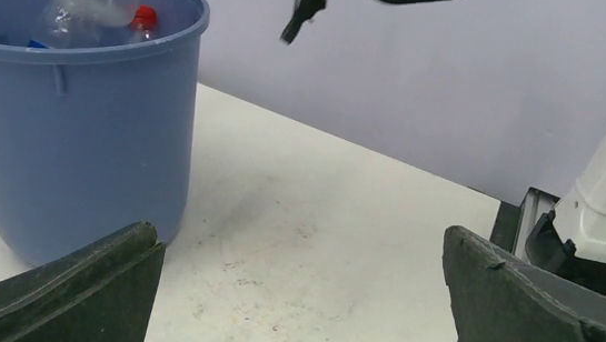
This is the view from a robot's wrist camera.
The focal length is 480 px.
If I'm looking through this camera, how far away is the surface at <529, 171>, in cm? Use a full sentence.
In this image, the depth of the surface at <529, 171> is roughly 76.8 centimeters.

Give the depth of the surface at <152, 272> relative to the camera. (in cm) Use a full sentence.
The surface at <152, 272> is at a depth of 14.2 centimeters.

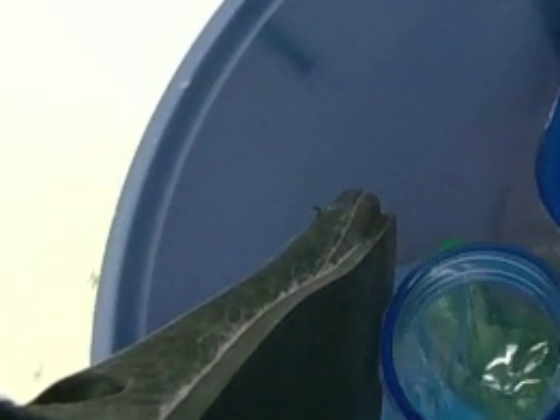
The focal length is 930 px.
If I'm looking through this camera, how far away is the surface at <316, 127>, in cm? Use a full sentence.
In this image, the depth of the surface at <316, 127> is roughly 27.2 centimeters.

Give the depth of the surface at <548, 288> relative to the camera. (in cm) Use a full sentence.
The surface at <548, 288> is at a depth of 13.0 centimeters.

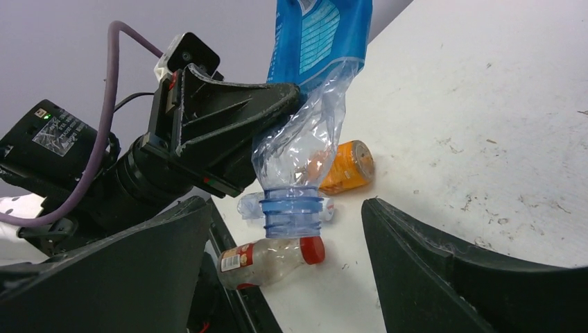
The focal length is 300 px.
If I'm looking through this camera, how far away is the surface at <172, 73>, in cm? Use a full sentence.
In this image, the depth of the surface at <172, 73> is roughly 25.8 centimeters.

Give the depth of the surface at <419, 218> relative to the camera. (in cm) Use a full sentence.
The surface at <419, 218> is at a depth of 35.8 centimeters.

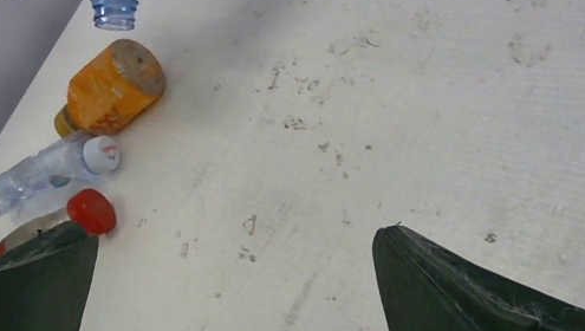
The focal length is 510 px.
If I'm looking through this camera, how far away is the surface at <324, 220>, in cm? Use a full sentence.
In this image, the depth of the surface at <324, 220> is roughly 32.2 centimeters.

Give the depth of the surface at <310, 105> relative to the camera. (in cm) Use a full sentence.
The surface at <310, 105> is at a depth of 37.1 centimeters.

